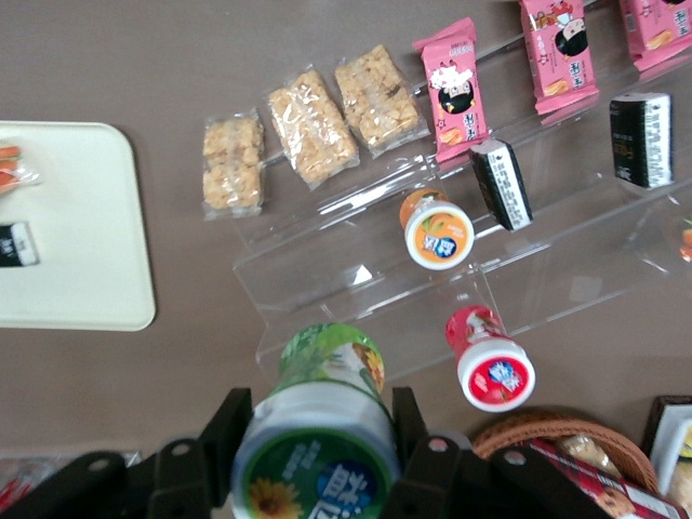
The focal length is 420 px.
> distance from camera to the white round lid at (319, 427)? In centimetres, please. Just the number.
11.9
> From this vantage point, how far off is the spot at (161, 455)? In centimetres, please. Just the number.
10.2
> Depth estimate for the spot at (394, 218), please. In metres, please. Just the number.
0.503
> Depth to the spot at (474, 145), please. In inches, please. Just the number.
16.7
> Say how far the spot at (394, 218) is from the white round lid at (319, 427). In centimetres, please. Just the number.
40.1
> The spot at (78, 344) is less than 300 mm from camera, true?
no
